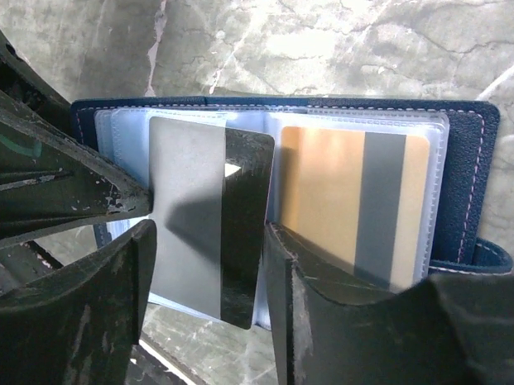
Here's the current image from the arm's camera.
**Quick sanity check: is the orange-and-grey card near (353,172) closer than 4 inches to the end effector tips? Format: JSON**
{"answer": true}

